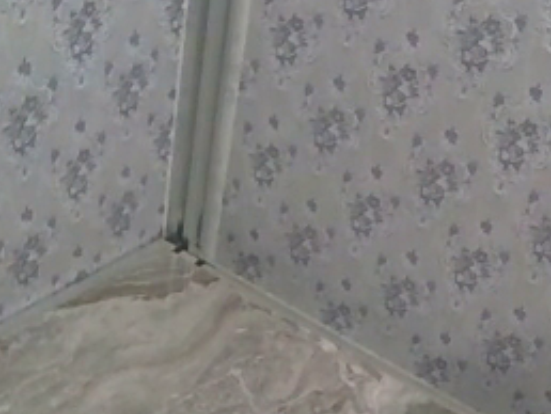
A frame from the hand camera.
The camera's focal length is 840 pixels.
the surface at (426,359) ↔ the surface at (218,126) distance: 31 centimetres.
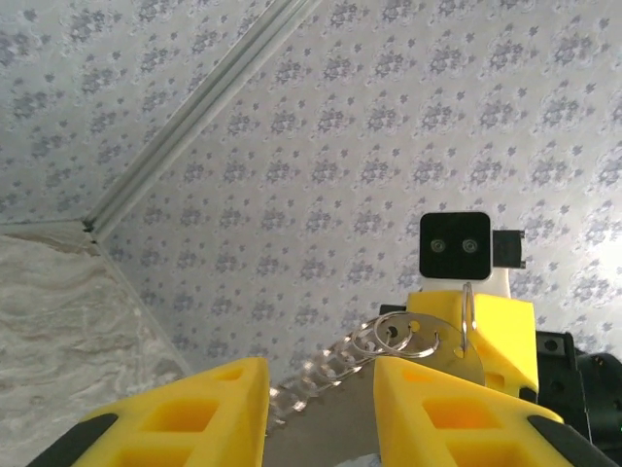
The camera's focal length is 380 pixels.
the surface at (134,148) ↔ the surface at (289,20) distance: 36 centimetres.
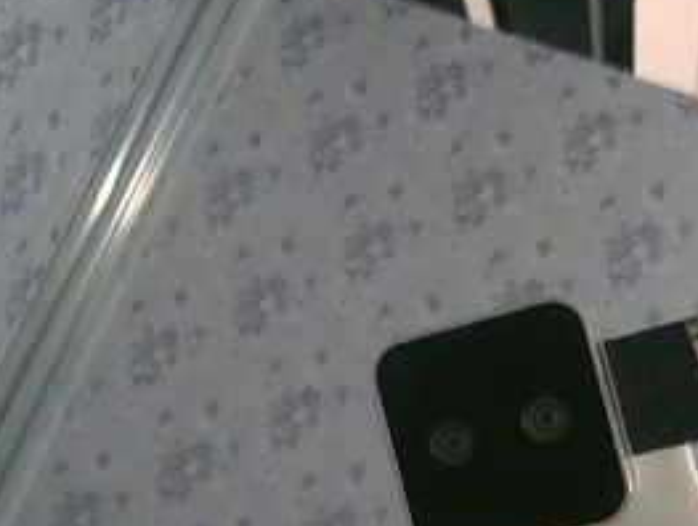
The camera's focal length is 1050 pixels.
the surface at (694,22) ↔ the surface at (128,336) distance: 234 centimetres.
